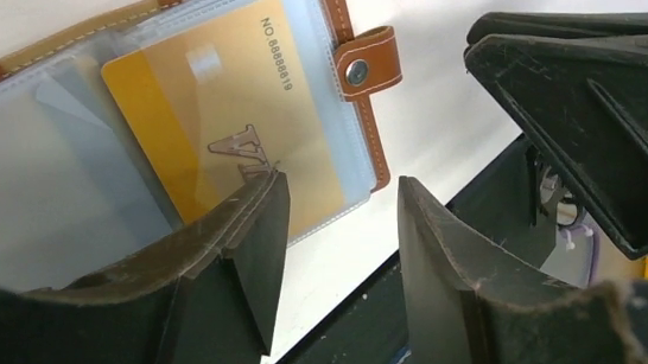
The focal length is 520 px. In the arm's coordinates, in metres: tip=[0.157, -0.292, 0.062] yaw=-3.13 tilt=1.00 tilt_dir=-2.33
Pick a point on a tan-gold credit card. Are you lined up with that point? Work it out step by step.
Tan-gold credit card: at (211, 96)
Going straight down, the gripper lands at: (259, 156)
Offset right in the picture ≈ -0.017 m
Offset up in the picture ≈ 0.023 m
Picture right, in the arm's axes = (cos(yaw), sin(yaw)) = (cos(-3.13), sin(-3.13)) = (-1.000, -0.012)
Picture up, in the arm's axes = (-sin(yaw), cos(yaw)) = (0.012, -1.000)
Move = offset right × picture right + offset up × picture up = -0.017 × (-1.000, -0.012) + 0.023 × (0.012, -1.000) = (0.017, -0.023) m
Target = tip + move = (0.157, -0.292) + (0.017, -0.023) = (0.174, -0.315) m
Length of the move = √(0.017² + (-0.023)²) = 0.029 m
Lined up (within 0.02 m)? 0.029 ≥ 0.02, so no
